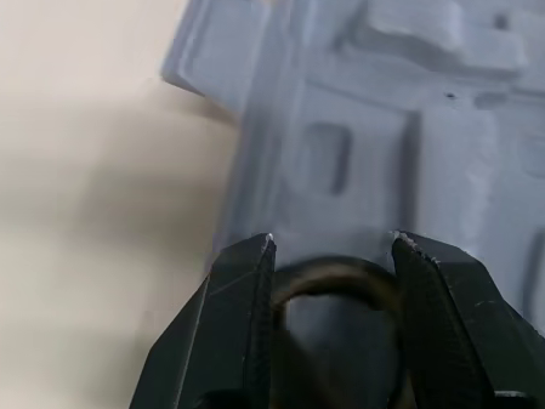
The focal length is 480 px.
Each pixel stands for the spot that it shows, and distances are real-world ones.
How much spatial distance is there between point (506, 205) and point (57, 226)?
115mm

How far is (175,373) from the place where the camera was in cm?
6.1

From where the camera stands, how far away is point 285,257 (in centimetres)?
10.9

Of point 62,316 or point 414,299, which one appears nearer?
point 414,299

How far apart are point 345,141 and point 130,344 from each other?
73 mm

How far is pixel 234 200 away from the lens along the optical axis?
4.38 inches

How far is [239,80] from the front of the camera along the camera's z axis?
0.121m

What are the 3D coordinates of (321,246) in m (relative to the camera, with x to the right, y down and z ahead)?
(0.011, 0.010, 0.110)

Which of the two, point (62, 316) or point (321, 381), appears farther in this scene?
point (62, 316)

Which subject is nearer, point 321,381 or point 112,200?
point 321,381

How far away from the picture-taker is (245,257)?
84 millimetres

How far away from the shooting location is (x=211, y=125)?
0.139 meters

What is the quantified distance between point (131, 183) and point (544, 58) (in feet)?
0.411

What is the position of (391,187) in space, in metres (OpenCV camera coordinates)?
(0.030, -0.004, 0.118)

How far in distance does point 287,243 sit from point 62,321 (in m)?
0.056

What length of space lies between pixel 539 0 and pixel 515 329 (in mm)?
135

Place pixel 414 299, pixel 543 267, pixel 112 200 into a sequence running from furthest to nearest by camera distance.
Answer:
1. pixel 112 200
2. pixel 543 267
3. pixel 414 299

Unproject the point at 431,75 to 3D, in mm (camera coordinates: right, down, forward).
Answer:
(46, -37, 137)

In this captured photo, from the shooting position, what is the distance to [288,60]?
13.8 centimetres

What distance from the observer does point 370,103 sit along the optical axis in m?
0.132

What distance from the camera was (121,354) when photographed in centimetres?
10.8

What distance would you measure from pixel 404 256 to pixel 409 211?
0.075 feet

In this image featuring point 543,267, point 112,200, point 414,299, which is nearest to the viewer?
point 414,299
